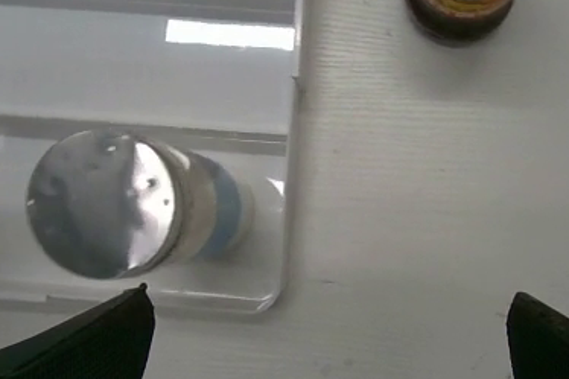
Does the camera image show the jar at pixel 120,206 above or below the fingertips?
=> Above.
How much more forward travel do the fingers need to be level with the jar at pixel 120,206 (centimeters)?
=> About 6.7 centimeters.
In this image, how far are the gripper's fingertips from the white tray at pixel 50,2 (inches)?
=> About 12.9 inches.
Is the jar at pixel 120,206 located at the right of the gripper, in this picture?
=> No.
